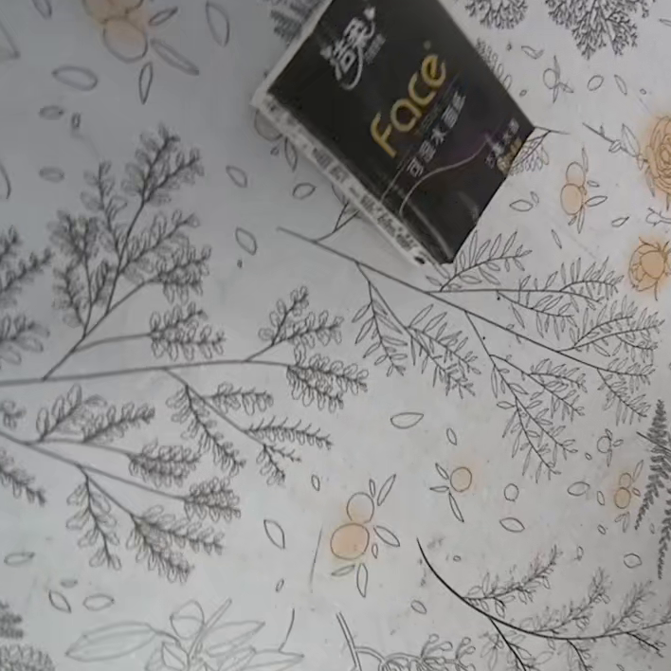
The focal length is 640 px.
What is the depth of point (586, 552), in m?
0.25
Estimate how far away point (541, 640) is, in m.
0.24
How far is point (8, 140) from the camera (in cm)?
14.2
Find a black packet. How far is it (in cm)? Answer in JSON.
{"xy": [383, 94], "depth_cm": 15.8}
